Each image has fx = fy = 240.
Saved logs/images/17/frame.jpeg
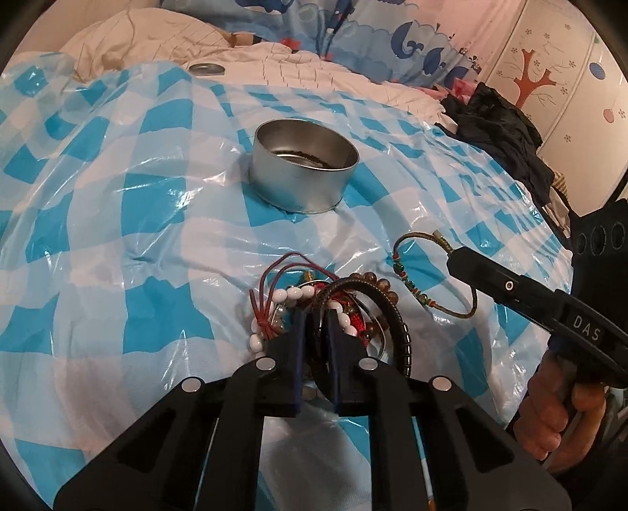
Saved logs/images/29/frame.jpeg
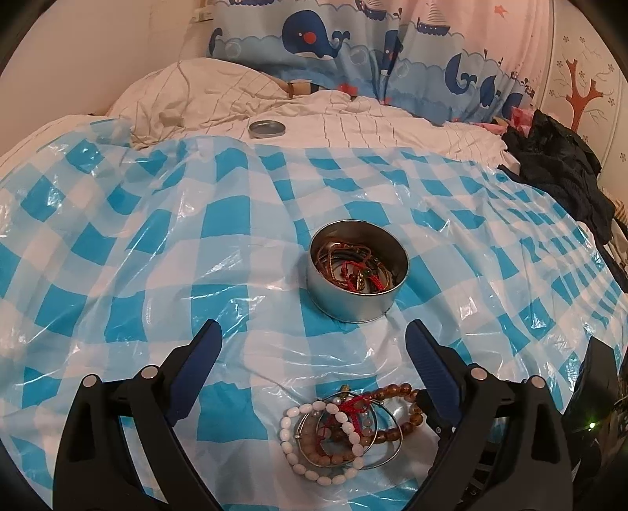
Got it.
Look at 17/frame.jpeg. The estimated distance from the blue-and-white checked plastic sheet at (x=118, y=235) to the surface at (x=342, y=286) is 16.0 cm.
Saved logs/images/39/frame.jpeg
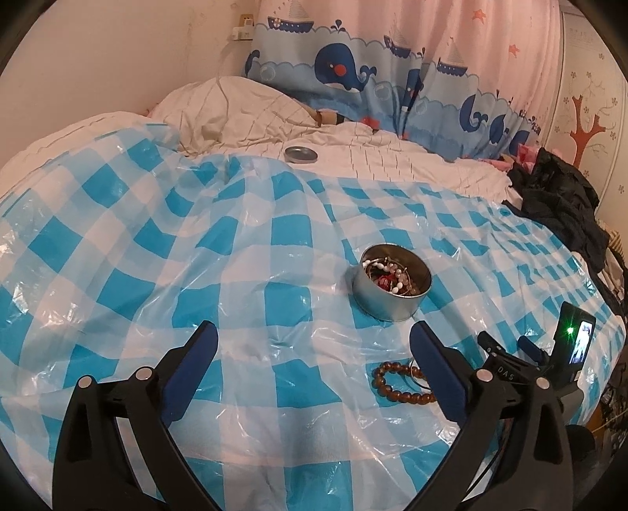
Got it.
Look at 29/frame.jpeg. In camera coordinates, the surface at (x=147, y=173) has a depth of 34.4 cm.
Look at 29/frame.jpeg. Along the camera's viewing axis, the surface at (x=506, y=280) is 27.1 cm out.
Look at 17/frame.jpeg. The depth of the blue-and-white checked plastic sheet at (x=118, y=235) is 13.3 cm.
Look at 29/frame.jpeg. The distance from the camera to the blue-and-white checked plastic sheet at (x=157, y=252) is 23.2 cm.
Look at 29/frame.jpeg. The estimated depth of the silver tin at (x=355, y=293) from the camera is 19.7 cm.
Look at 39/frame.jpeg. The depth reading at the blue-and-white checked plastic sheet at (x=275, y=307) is 26.2 cm.
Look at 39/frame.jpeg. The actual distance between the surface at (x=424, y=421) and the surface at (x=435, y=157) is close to 99.9 cm.
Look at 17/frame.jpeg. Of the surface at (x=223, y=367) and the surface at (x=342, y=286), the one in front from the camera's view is the surface at (x=223, y=367).
